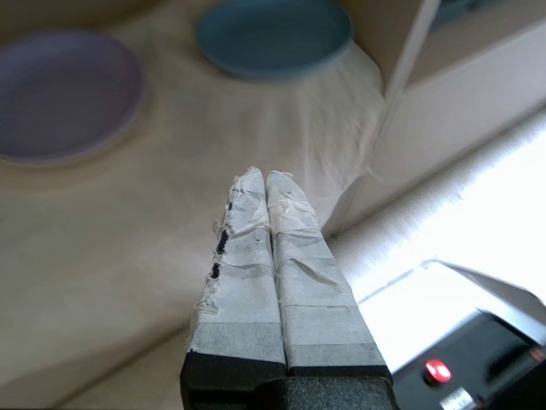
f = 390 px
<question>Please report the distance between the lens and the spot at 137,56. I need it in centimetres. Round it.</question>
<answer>48 cm</answer>
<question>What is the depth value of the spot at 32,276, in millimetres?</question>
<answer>351 mm</answer>
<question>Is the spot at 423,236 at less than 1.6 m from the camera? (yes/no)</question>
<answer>yes</answer>
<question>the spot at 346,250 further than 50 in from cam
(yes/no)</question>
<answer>no</answer>
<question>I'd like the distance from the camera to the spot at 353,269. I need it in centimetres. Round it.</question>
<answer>88 cm</answer>
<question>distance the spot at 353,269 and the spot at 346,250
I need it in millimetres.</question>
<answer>44 mm</answer>
